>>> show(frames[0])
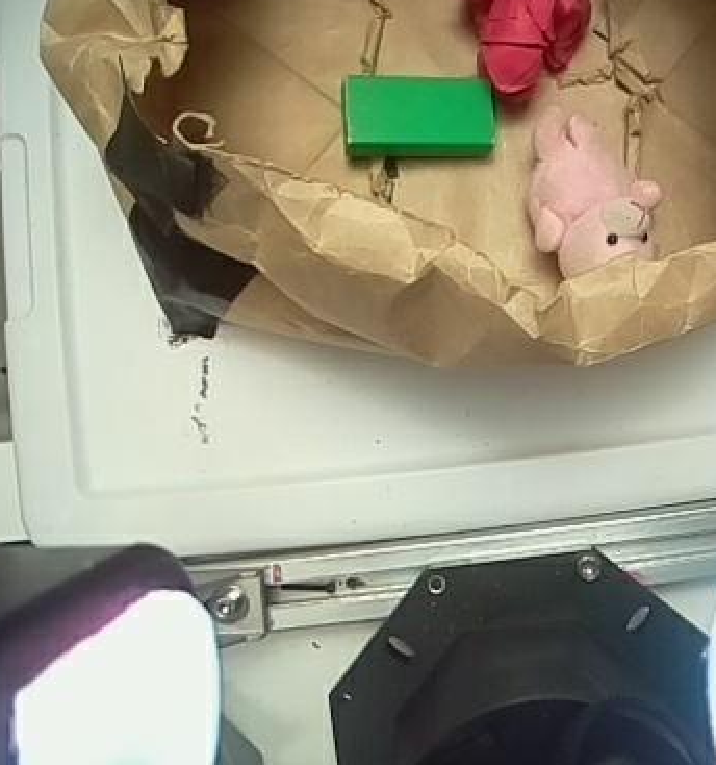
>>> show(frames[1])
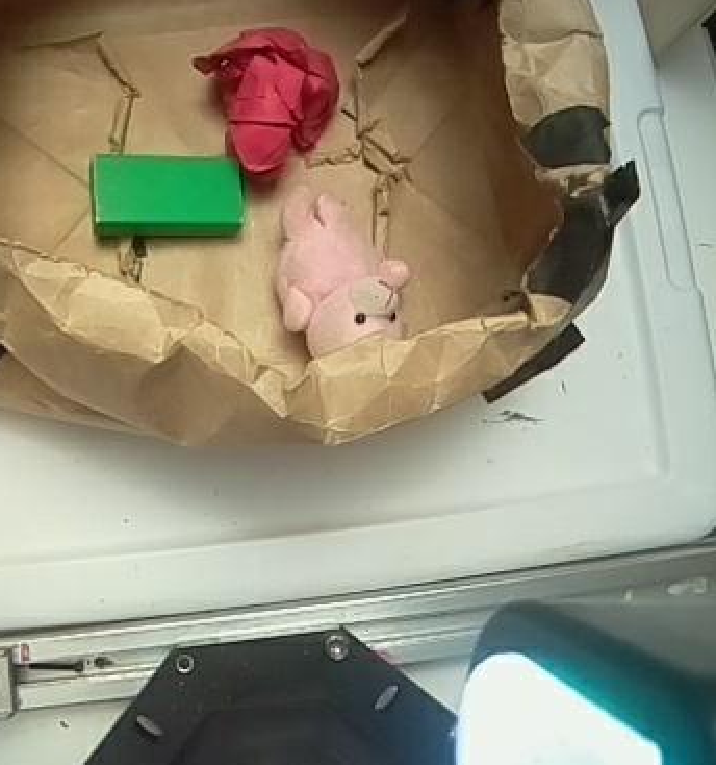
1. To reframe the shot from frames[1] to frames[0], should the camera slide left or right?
left
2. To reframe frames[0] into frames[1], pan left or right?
right
